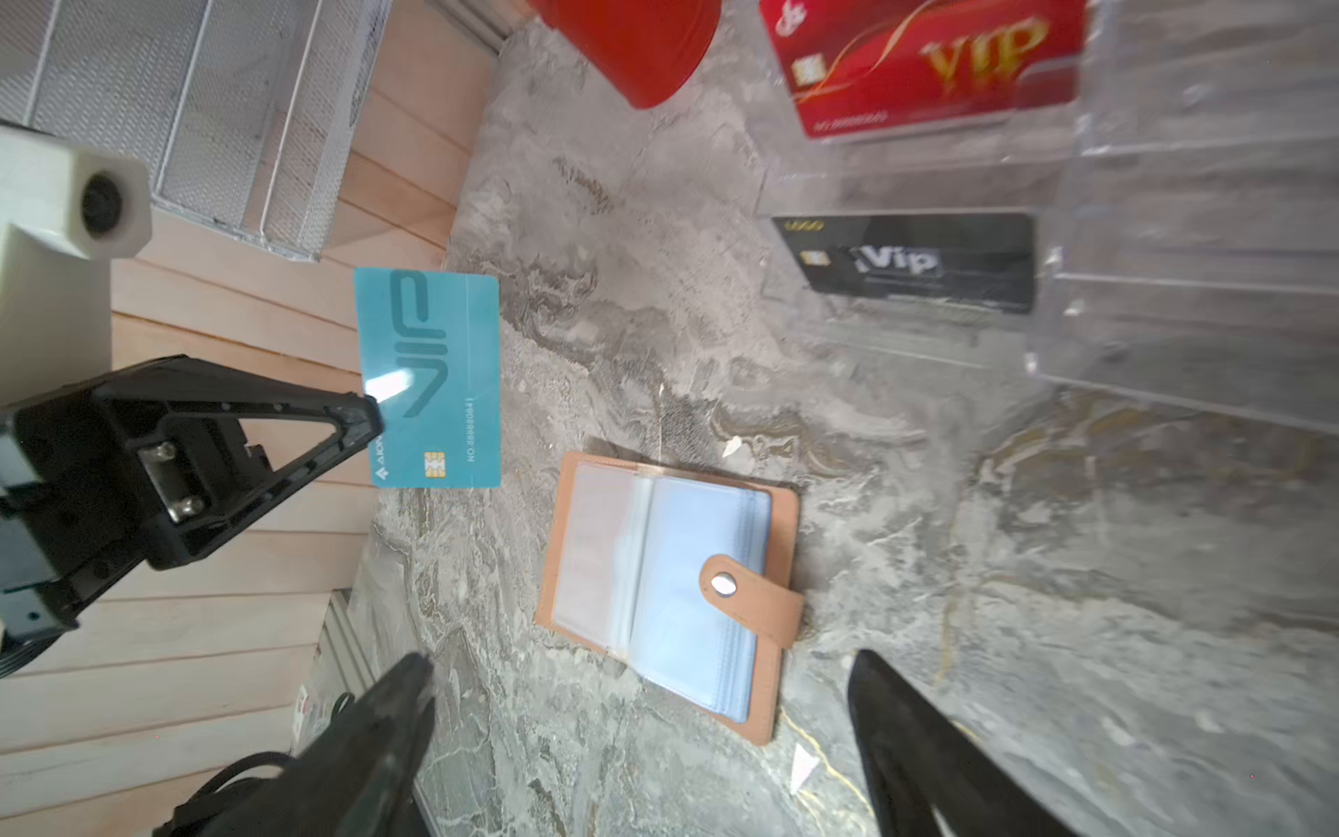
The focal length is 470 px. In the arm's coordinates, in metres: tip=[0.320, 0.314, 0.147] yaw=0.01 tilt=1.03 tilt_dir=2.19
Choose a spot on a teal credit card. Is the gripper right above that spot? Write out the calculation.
Teal credit card: at (425, 315)
Going straight down, the gripper lands at: (874, 630)
Offset right in the picture ≈ -0.101 m
Offset up in the picture ≈ 0.108 m
Picture right, in the arm's axes = (cos(yaw), sin(yaw)) = (cos(0.01), sin(0.01)) = (1.000, 0.010)
Picture up, in the arm's axes = (-sin(yaw), cos(yaw)) = (-0.010, 1.000)
Move = offset right × picture right + offset up × picture up = -0.101 × (1.000, 0.010) + 0.108 × (-0.010, 1.000) = (-0.102, 0.107) m
New position = tip + move = (0.320, 0.314) + (-0.102, 0.107) = (0.218, 0.421) m
Length of the move = √((-0.102)² + 0.107²) = 0.148 m
Lined up (within 0.02 m)? 0.148 ≥ 0.02, so no
